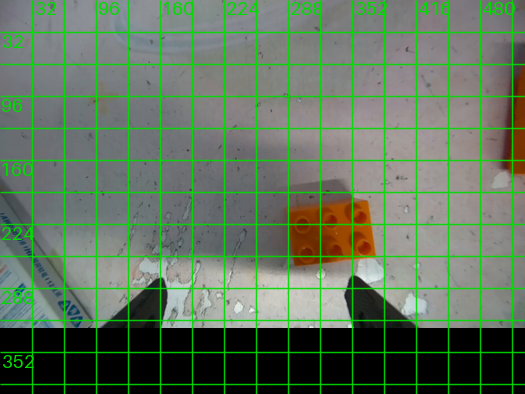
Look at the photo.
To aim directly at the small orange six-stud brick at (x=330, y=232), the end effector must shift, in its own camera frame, up.
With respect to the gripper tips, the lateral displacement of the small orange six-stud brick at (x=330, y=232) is 0.04 meters to the right.
